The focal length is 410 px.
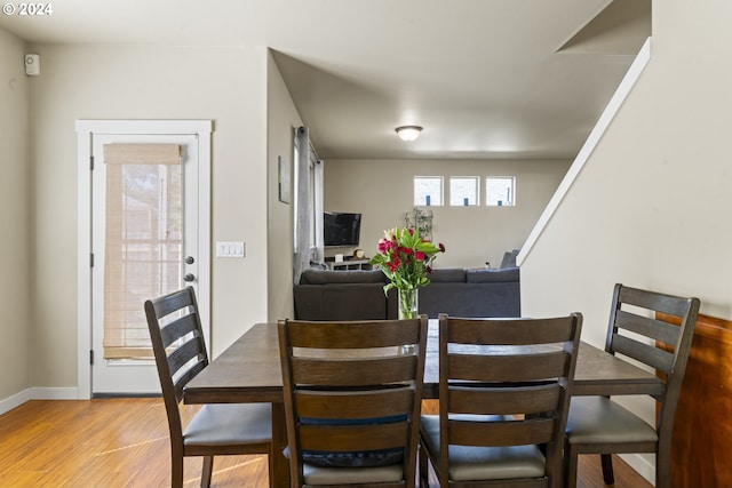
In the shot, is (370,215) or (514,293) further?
(370,215)

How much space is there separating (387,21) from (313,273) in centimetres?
255

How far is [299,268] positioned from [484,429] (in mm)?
3399

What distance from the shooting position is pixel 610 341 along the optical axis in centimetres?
187

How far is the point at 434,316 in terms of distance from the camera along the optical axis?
4848 mm

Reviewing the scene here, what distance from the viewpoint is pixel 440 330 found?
1180mm

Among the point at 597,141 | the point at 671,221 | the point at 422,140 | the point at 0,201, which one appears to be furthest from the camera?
the point at 422,140

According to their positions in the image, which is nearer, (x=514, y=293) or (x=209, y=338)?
(x=209, y=338)

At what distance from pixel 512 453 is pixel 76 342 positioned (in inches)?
124

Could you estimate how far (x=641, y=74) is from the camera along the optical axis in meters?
2.02

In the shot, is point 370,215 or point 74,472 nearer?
point 74,472

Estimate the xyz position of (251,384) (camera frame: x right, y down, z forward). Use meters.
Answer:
(-0.36, 0.44, 1.28)

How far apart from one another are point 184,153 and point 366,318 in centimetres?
244

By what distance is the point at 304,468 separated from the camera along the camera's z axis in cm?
128

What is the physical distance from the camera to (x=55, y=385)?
3.08m

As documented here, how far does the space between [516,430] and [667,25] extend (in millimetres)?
1913

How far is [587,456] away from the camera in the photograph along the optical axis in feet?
7.34

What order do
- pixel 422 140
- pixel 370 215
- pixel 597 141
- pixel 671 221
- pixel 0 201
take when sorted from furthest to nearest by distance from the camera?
pixel 370 215, pixel 422 140, pixel 0 201, pixel 597 141, pixel 671 221

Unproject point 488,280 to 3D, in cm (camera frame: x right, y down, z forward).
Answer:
(141, 42, 473)

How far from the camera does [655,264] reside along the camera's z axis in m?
1.91

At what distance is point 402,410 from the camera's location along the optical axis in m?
1.23

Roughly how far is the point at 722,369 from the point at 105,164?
12.4 feet

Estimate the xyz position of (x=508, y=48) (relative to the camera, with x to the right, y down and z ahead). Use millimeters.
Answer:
(1091, -1498, 3168)
